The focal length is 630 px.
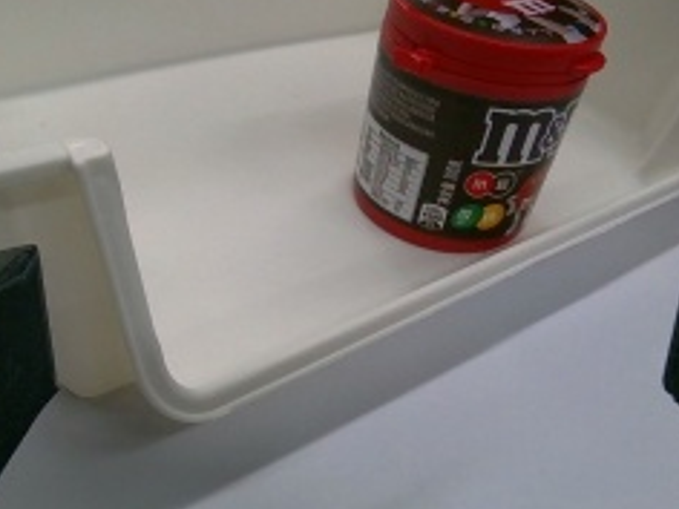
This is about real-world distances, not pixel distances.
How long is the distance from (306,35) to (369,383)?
21.8cm

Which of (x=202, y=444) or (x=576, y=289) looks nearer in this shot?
(x=202, y=444)

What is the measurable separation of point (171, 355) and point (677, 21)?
24.1 cm

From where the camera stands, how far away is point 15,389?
7.6 centimetres

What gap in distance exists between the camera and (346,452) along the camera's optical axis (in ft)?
0.528

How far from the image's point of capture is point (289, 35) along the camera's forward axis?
0.324 metres

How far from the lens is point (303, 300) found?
0.638ft

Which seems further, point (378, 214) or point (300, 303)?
point (378, 214)

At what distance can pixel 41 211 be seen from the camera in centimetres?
10.4

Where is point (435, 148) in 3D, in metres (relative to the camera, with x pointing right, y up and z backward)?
(0.029, 0.033, -0.196)

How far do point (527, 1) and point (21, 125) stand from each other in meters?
0.192

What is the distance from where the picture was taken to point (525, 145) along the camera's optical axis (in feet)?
0.636

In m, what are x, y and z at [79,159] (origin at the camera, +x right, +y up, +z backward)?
(-0.042, 0.015, -0.097)

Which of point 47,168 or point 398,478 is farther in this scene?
point 398,478

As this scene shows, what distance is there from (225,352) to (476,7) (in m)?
0.122

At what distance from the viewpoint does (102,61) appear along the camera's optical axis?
27.3 centimetres

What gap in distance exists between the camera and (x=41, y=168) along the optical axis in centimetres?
9.7
